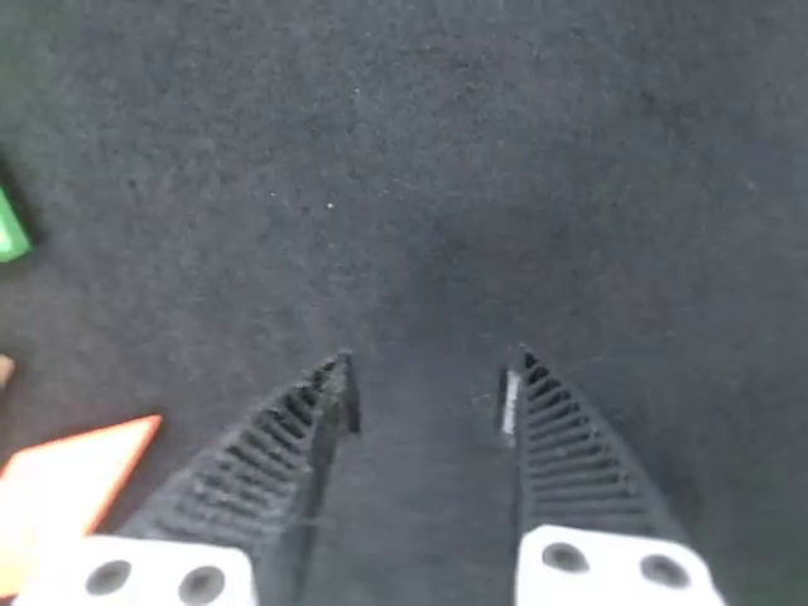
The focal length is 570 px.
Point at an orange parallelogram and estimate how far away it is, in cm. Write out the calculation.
Pixel: (70, 487)
Opposite edges: (30, 447), (95, 525)
Apparent size = sqrt((95 - 30)^2 + (525 - 447)^2) = 102 px
Actual size ≈ 2.6 cm
Distance from the camera = focal length * actual size / apparent size = 570 * 2.6 / 102 = 14.5 cm
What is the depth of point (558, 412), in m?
0.107
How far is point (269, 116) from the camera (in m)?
0.158
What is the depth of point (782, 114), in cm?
17.3
